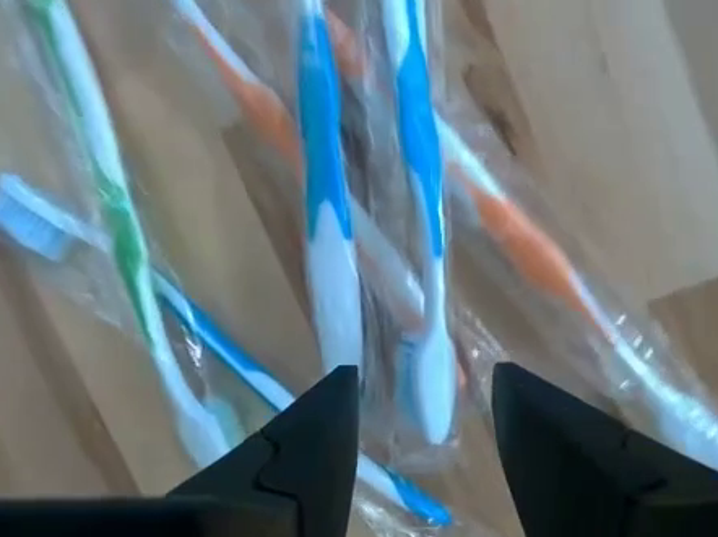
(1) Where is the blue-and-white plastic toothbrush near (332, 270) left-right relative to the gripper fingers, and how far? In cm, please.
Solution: left by 2.6
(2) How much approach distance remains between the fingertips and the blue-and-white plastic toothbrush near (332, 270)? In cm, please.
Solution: 5.0
